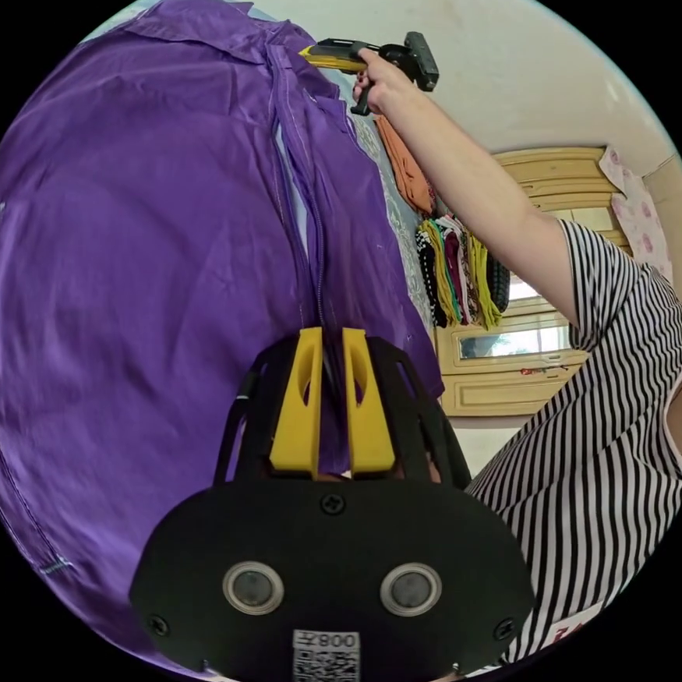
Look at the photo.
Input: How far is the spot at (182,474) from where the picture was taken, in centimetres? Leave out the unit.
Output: 10.0
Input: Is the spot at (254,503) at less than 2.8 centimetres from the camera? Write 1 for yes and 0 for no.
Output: 0
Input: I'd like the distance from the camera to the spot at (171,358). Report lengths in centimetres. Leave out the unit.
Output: 11.0
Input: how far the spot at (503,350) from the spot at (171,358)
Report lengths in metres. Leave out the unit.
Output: 2.198
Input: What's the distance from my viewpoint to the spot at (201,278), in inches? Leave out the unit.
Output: 4.9
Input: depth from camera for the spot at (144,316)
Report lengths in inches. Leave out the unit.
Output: 3.8
